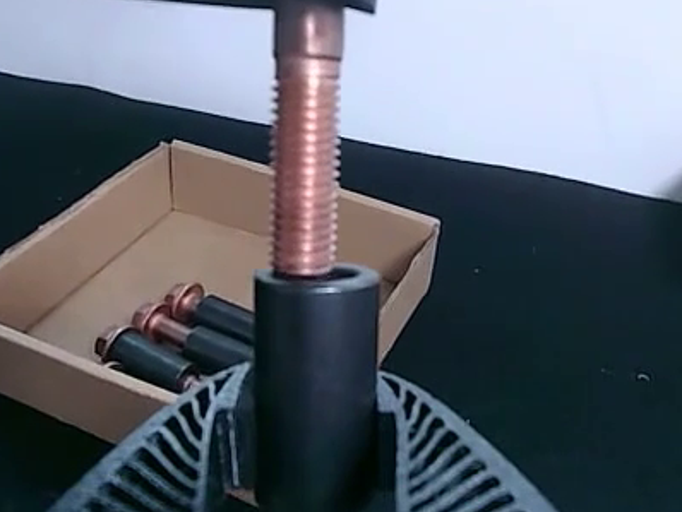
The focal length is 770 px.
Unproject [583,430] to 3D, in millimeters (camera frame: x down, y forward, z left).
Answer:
(76, 334, -106)

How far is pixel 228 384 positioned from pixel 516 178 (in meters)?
0.410

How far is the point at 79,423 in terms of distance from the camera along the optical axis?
12.44 inches

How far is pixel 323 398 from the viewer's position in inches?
4.59

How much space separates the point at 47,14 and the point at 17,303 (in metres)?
0.283

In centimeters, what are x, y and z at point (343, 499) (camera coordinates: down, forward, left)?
(3.8, 12.1, 0.0)

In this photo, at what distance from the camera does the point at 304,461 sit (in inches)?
4.67

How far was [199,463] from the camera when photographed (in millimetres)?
107

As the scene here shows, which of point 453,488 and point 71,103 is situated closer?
point 453,488

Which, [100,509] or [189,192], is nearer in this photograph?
[100,509]

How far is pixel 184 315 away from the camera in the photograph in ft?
1.166

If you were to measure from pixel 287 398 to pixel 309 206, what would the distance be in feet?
0.096

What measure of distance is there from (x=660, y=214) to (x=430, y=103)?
16.2 centimetres

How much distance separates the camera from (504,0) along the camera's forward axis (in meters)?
0.460

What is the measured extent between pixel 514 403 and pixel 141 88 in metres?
0.358

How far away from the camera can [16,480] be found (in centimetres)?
30.0

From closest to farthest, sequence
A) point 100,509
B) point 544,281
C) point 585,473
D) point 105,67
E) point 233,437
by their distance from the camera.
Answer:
1. point 100,509
2. point 233,437
3. point 585,473
4. point 544,281
5. point 105,67

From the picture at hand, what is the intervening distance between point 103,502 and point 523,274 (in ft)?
1.160

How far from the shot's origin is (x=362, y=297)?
0.383 feet

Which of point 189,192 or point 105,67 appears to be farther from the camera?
point 105,67

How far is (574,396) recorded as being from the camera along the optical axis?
1.150 feet

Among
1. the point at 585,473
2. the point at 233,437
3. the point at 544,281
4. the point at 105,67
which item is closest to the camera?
the point at 233,437

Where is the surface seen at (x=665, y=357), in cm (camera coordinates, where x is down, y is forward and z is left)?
(5.0, 37.6, -15.9)
